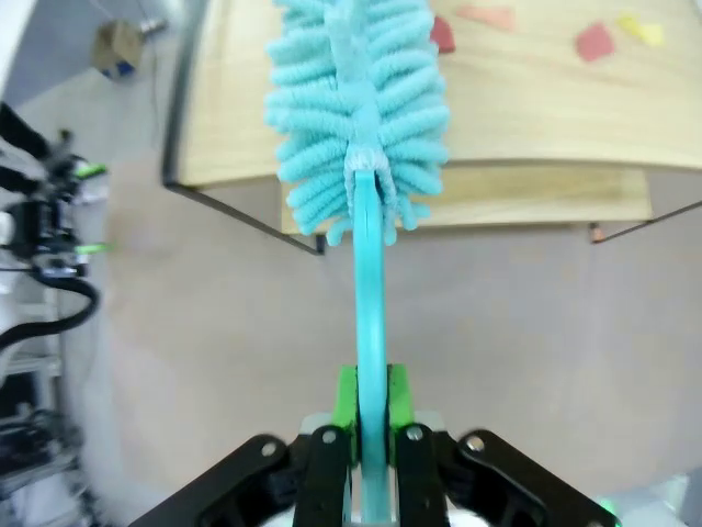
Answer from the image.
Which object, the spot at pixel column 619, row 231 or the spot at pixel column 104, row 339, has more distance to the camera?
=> The spot at pixel column 104, row 339
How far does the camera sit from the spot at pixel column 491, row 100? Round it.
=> ~8 in
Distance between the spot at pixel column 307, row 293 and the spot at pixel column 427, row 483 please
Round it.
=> ~19 in
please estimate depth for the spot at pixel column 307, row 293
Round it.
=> ~22 in
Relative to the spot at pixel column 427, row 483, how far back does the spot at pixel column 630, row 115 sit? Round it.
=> ~4 in
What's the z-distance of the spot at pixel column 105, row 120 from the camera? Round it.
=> ~66 in
